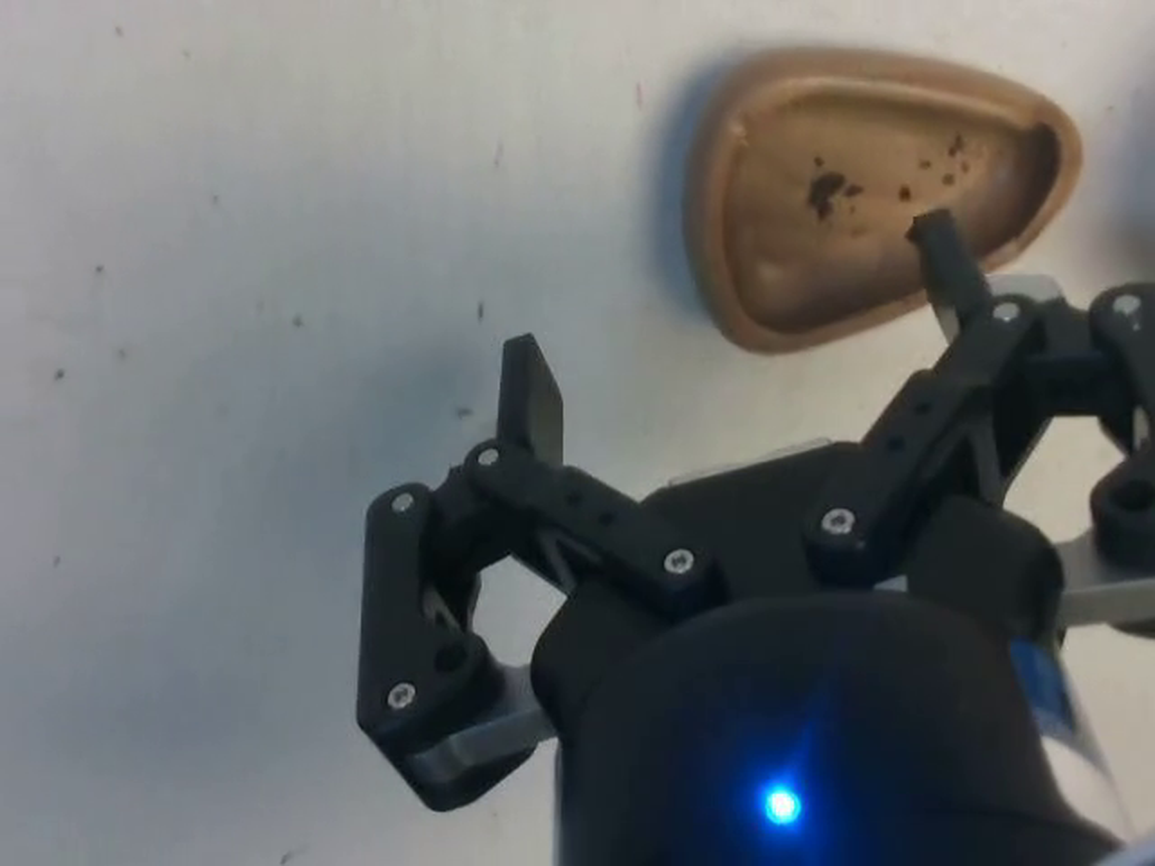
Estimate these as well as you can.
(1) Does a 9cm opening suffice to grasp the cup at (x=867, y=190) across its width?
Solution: Yes.
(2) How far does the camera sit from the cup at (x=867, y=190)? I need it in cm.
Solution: 27.7cm.
